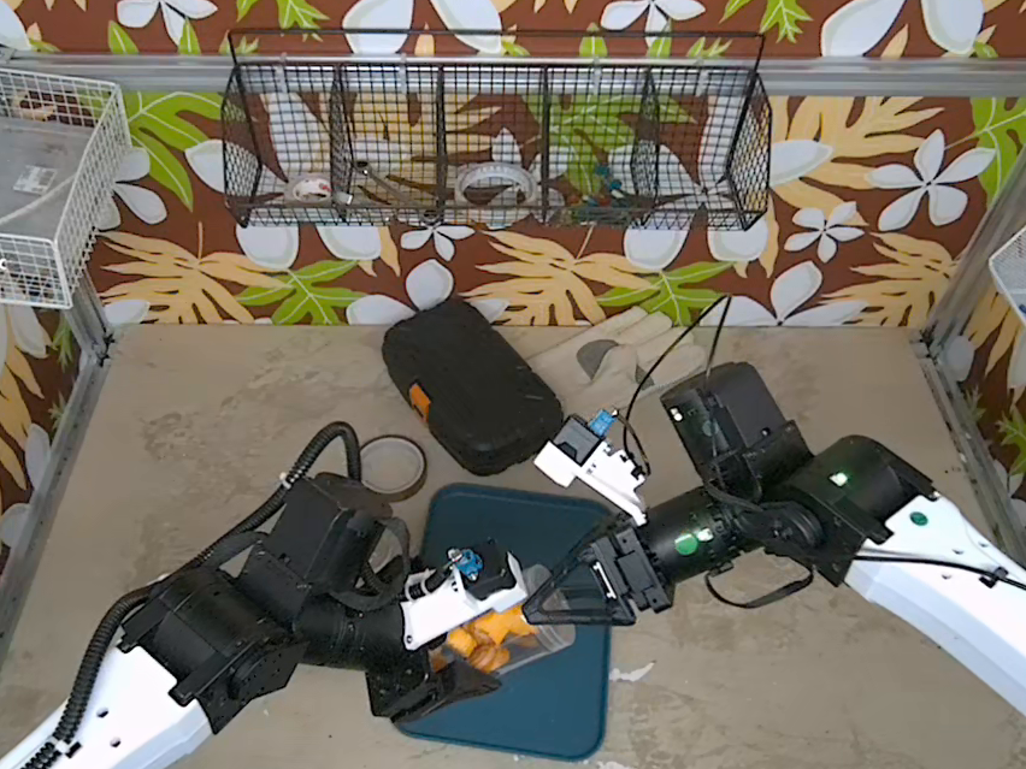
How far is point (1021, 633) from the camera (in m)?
0.465
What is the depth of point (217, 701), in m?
0.484
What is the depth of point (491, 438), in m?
1.038
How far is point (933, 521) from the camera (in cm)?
51.0
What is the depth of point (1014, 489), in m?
1.117
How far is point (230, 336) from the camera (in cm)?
124.7
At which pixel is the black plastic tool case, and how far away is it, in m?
(460, 374), 1.103 m
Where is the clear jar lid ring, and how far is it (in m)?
(393, 463), 1.092 m
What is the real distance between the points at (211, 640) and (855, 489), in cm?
38.5
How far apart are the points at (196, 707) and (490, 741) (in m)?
0.455
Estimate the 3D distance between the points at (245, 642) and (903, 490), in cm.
39.5
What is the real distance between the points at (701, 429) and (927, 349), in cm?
84.0
